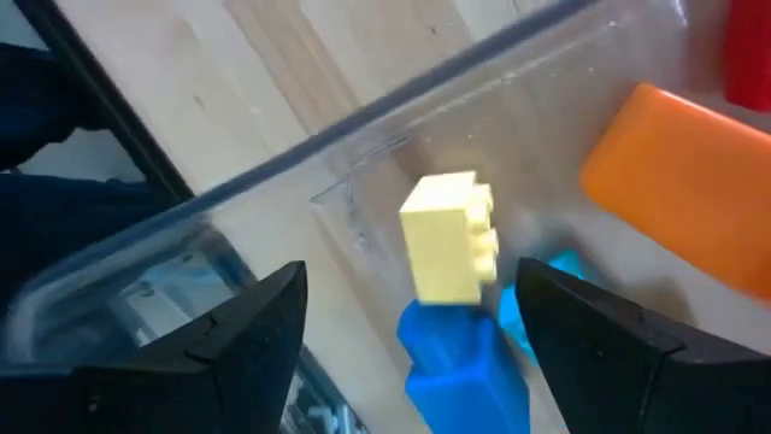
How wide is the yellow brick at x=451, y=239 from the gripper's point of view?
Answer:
1.1 inches
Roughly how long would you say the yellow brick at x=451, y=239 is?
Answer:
1.6 inches
